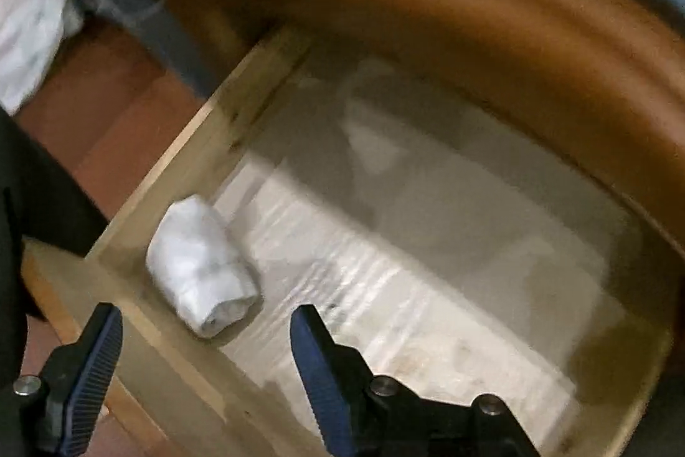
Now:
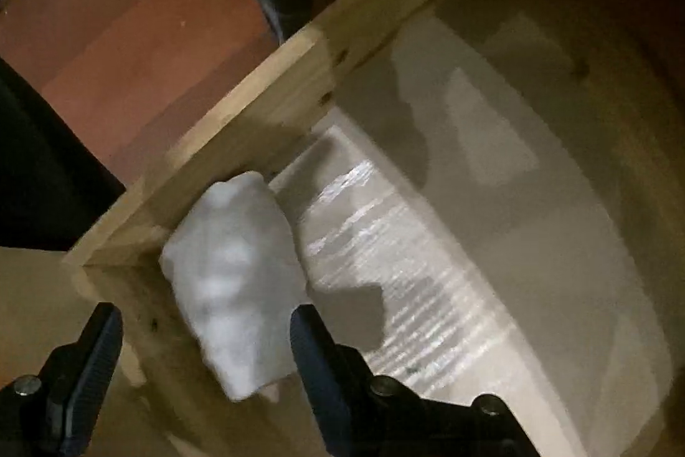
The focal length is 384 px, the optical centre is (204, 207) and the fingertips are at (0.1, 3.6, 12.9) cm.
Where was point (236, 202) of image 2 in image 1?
[189, 213]
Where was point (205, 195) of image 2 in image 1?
[168, 211]
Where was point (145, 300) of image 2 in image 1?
[140, 285]
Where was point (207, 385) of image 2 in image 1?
[183, 331]
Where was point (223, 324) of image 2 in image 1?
[191, 291]
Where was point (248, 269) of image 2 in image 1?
[204, 253]
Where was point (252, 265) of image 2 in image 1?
[206, 251]
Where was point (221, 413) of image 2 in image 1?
[197, 348]
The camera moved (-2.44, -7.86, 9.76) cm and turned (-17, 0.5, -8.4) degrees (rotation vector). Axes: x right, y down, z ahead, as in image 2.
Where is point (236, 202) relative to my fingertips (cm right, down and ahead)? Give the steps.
Same point in image 1: (189, 213)
Lens distortion: small
Corrected for the turn = (189, 213) rotated by (17, -0.5, 8.4) degrees = (193, 94)
Parallax in y = 94 - 202 = -108 px
Pixels from centre = 94 - 207 = -113 px
Depth = (focal length * move down - pixels from centre * move ahead) / parallax = (384 * (-7.86) - (-113) * 9.76) / (-108) = (-3018.24 - (-1102.88)) / (-108) = -1915.36 / (-108) = 17.7 cm
Right of the camera = (x - centre x) * depth / focal length = (236 - 204) * 17.7 / 384 = 1.5 cm
Down from the camera = (y - centre y) * depth / focal length = (202 - 207) * 17.7 / 384 = -0.2 cm
Offset = (right, down, depth) - fingertips = (1.5, -0.2, 17.7) - (0.1, 3.6, 12.9) = (1.4, -3.8, 4.8) cm
Would closing now pinch that exact spot? no
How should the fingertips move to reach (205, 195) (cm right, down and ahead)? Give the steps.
Same point in image 1: (168, 211)
Lens distortion: small
Corrected for the turn = (168, 211) rotated by (17, -0.5, 8.4) degrees = (171, 88)
Parallax in y = 88 - 195 = -107 px
Pixels from centre = 88 - 207 = -119 px
Depth = (focal length * move down - pixels from centre * move ahead) / parallax = (384 * (-7.86) - (-119) * 9.76) / (-107) = (-3018.24 - (-1161.44)) / (-107) = -1856.8 / (-107) = 17.4 cm
Right of the camera = (x - centre x) * depth / focal length = (205 - 204) * 17.4 / 384 = 0.0 cm
Down from the camera = (y - centre y) * depth / focal length = (195 - 207) * 17.4 / 384 = -0.5 cm
Offset = (right, down, depth) - fingertips = (0.0, -0.5, 17.4) - (0.1, 3.6, 12.9) = (-0.1, -4.1, 4.5) cm
Would closing now pinch that exact spot? no
